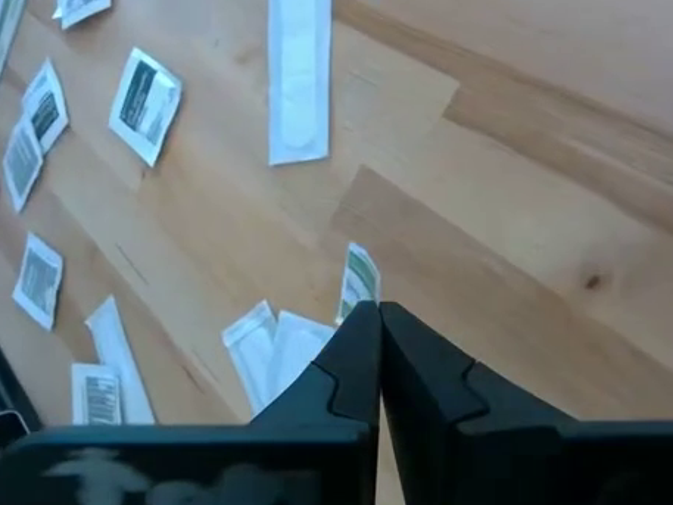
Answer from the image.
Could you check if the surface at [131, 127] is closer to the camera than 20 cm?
no
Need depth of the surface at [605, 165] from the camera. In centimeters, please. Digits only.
14.3
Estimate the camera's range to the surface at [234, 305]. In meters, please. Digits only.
0.230
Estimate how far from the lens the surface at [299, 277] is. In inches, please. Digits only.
8.2
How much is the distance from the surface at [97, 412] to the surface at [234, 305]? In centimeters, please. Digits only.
13.4
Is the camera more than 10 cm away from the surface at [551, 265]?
yes
